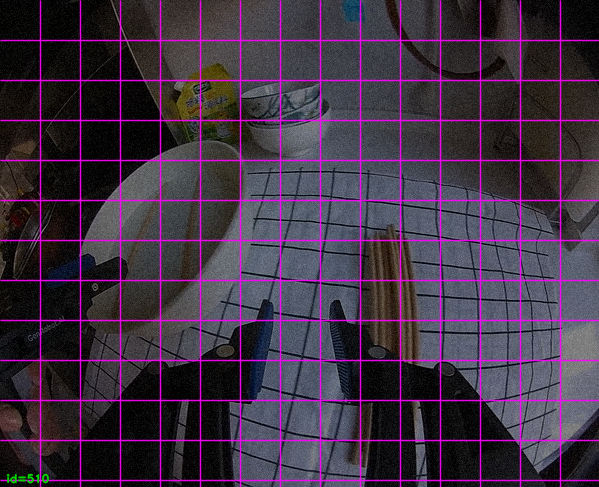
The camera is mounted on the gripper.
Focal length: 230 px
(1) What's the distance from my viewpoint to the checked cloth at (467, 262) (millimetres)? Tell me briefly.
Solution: I'd say 224 millimetres.
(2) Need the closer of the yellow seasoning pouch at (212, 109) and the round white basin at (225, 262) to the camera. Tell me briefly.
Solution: The round white basin sits closer.
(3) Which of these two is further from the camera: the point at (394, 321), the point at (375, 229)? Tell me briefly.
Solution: That would be the point at (375, 229).
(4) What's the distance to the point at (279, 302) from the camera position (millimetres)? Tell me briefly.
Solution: Somewhere near 236 millimetres.
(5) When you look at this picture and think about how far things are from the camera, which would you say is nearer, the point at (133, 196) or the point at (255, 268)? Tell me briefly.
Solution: Looks like the point at (255, 268).
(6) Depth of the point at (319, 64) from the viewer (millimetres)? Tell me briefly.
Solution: The point at (319, 64) sits about 290 millimetres away.
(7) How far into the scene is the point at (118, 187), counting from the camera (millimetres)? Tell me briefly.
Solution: Around 284 millimetres.
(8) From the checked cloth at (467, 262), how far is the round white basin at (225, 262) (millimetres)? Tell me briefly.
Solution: Around 269 millimetres, point to point.
